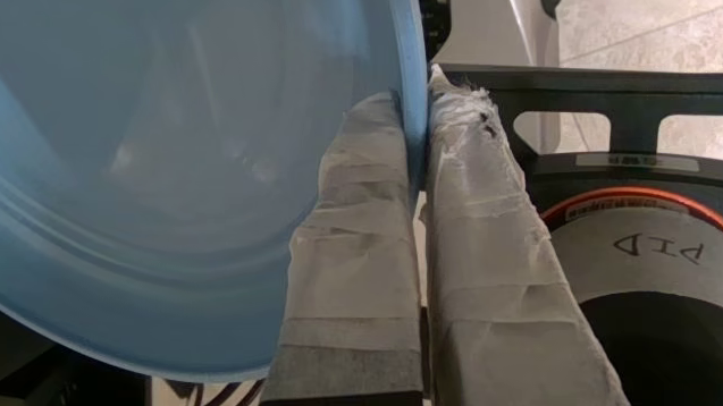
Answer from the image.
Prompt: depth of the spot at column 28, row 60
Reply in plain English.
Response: From the lens, the spot at column 28, row 60 is about 21.8 cm away.

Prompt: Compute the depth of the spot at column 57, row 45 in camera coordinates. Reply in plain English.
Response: The camera sees the spot at column 57, row 45 at a depth of 21.4 cm.

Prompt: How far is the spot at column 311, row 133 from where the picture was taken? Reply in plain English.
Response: The spot at column 311, row 133 is at a depth of 18.5 cm.

